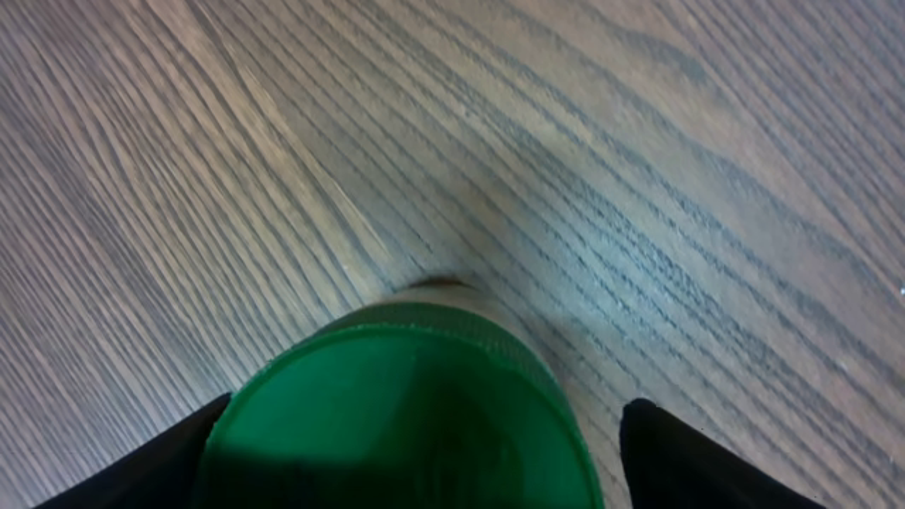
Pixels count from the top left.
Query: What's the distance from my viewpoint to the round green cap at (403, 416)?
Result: 6.9 cm
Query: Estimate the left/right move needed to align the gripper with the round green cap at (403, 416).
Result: left: 0.6 cm
